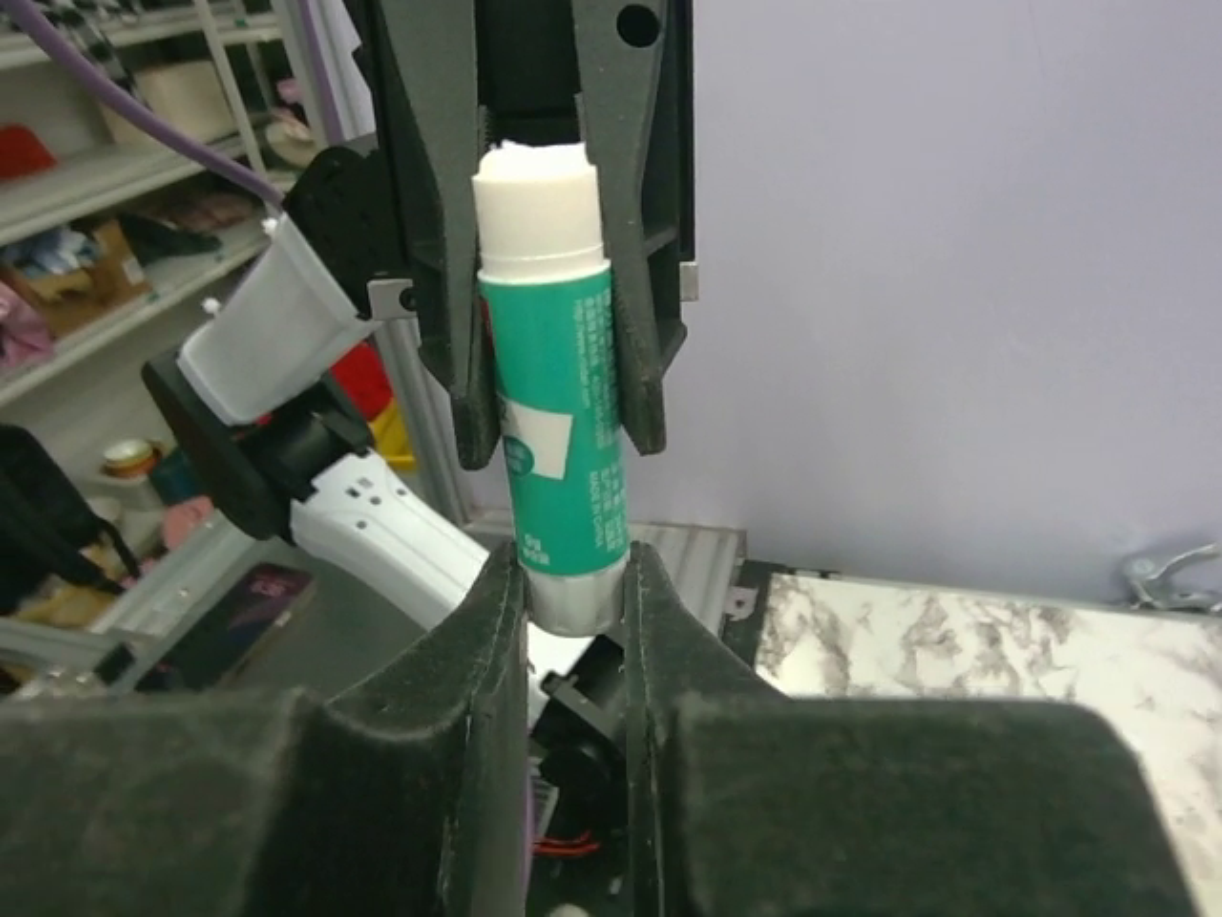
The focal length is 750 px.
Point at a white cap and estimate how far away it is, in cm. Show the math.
Location: (537, 191)
Opposite edges: (532, 147), (545, 282)
Apparent size = √((545 - 532)² + (282 - 147)²) = 136 px
Real size ≈ 1.8 cm
Distance from the camera = focal length · real size / apparent size = 750 · 1.8 / 136 = 9.9 cm
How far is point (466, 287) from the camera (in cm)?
11.2
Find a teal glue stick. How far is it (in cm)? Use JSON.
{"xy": [545, 272], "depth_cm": 9.8}
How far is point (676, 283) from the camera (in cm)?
17.3
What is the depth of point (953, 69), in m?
0.46
